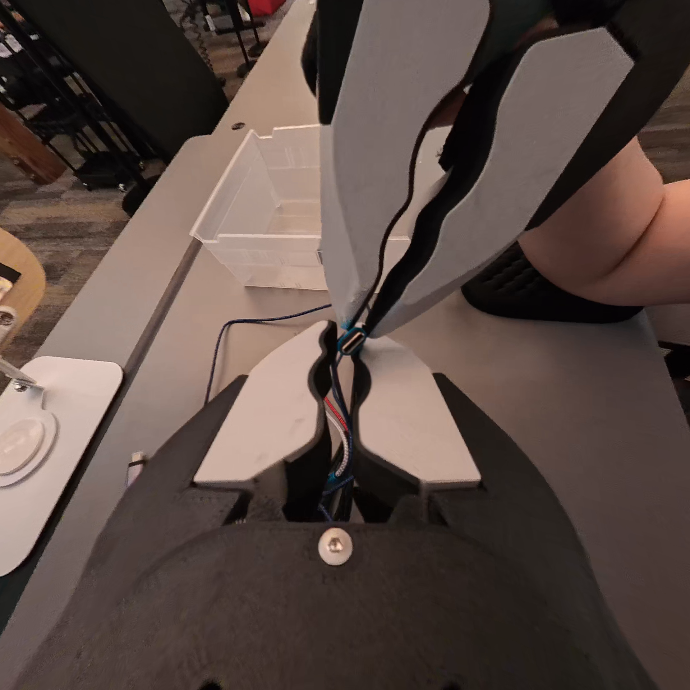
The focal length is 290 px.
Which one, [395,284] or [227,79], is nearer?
[395,284]

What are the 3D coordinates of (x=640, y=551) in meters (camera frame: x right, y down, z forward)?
(0.223, 0.156, 0.219)

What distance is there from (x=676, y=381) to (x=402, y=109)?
0.589 metres

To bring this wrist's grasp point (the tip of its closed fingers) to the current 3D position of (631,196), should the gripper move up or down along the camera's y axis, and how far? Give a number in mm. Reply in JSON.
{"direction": "up", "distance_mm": 106}

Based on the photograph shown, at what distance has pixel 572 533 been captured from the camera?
0.055 meters

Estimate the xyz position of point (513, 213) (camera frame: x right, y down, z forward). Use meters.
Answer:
(0.046, -0.036, 0.079)

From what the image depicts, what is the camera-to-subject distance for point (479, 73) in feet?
0.256

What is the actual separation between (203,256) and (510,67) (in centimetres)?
47.5

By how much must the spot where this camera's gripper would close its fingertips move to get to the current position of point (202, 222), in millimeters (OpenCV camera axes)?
(-163, -131, 188)

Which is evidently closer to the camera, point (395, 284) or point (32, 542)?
point (395, 284)

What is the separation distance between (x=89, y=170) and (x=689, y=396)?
3000mm

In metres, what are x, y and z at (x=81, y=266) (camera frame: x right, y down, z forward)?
(-1.508, -0.448, 1.658)

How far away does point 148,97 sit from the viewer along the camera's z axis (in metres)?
0.705

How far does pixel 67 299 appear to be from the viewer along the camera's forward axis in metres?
1.543

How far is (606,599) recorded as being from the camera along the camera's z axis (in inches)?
8.24

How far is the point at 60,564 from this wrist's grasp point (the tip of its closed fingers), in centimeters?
37.1

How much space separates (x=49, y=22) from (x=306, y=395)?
0.950m

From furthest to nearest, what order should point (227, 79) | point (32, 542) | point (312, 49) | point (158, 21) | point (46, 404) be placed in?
point (227, 79)
point (158, 21)
point (46, 404)
point (32, 542)
point (312, 49)

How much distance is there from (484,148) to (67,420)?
0.478 m

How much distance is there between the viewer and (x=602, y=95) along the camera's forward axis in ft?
0.228

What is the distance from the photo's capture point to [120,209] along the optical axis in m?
1.865

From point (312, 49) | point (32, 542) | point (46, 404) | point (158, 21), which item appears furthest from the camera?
point (158, 21)

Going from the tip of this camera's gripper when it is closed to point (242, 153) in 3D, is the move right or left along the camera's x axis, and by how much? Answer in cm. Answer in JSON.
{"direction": "left", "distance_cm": 13.8}

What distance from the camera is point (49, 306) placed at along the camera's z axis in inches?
60.85

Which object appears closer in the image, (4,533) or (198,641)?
(198,641)

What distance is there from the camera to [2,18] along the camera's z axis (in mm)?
1081

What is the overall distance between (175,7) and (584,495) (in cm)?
586.5
